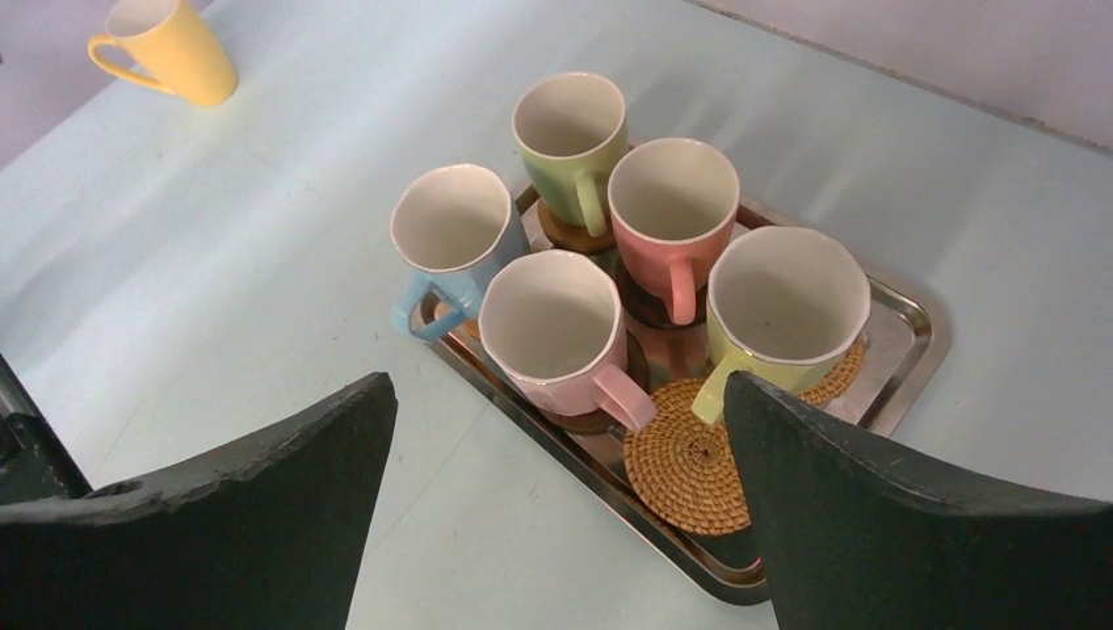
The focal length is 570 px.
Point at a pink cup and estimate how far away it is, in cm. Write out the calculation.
Location: (673, 190)
Edge pixels: (637, 282), (700, 142)
Apparent size = sqrt((700 - 637)**2 + (282 - 142)**2) = 154 px
Actual size ~ 10.1 cm
Depth = focal length * actual size / apparent size = 570 * 10.1 / 154 = 37.4 cm
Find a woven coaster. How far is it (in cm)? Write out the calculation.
Location: (681, 471)
Edge pixels: (660, 389), (699, 533)
Apparent size = sqrt((699 - 660)**2 + (533 - 389)**2) = 149 px
Actual size ~ 10.0 cm
Depth = focal length * actual size / apparent size = 570 * 10.0 / 149 = 38.3 cm
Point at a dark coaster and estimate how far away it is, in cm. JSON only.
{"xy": [592, 423], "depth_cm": 40.3}
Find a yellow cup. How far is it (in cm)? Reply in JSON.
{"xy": [175, 62], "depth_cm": 58.0}
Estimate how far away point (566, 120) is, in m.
0.428
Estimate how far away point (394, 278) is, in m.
0.497
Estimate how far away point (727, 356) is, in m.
0.304
